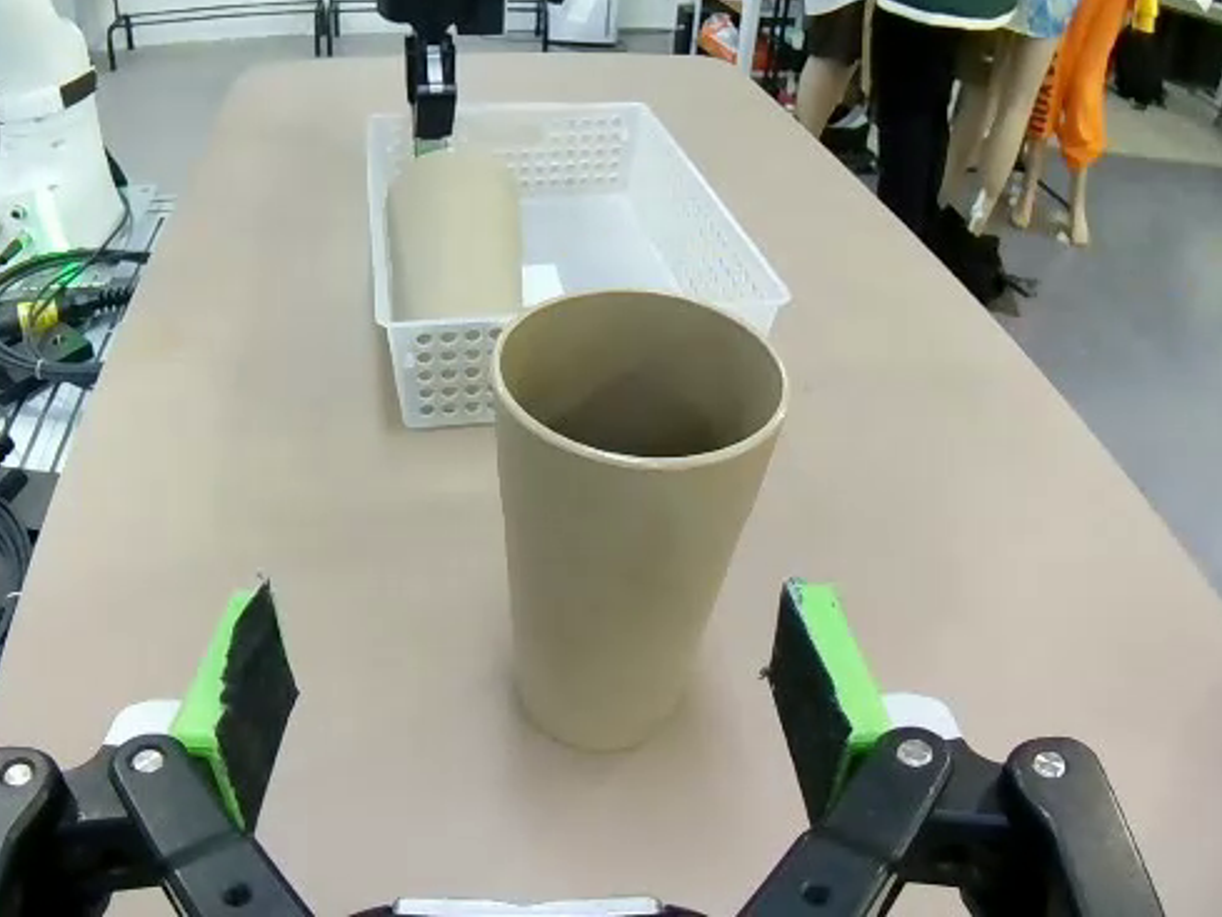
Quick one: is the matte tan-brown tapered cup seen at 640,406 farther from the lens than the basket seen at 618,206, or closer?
Closer

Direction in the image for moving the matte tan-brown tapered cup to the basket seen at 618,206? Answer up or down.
Up

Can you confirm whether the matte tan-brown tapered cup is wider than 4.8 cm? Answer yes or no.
Yes

